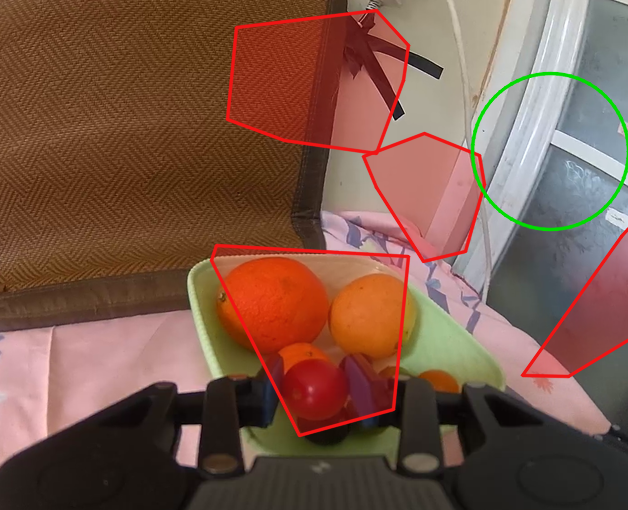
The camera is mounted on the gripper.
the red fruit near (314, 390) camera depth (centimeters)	12.5
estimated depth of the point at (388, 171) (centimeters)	43.6
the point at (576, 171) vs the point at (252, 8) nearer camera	point at (252, 8)
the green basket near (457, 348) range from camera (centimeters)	22.0
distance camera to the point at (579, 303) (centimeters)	35.1
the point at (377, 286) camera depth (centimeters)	22.4
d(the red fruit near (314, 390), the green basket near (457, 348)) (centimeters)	14.0
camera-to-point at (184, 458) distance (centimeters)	13.7
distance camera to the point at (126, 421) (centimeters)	7.2
